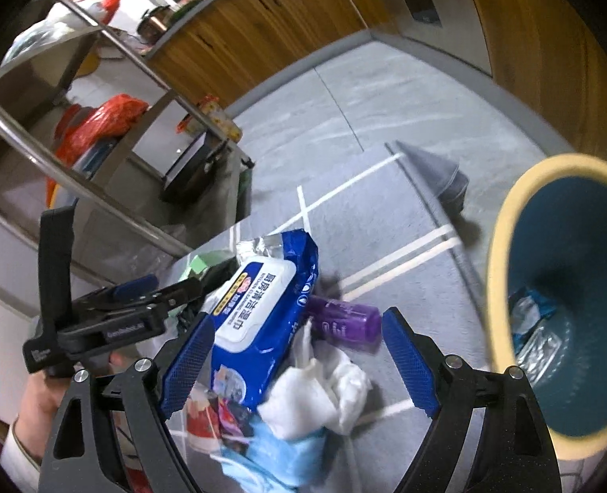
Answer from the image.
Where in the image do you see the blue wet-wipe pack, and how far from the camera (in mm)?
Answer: column 258, row 316, 181 millimetres
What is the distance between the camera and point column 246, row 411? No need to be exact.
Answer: 188 millimetres
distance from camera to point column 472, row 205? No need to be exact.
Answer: 411 millimetres
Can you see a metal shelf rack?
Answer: Yes
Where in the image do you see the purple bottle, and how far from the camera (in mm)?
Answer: column 346, row 318, 187 millimetres
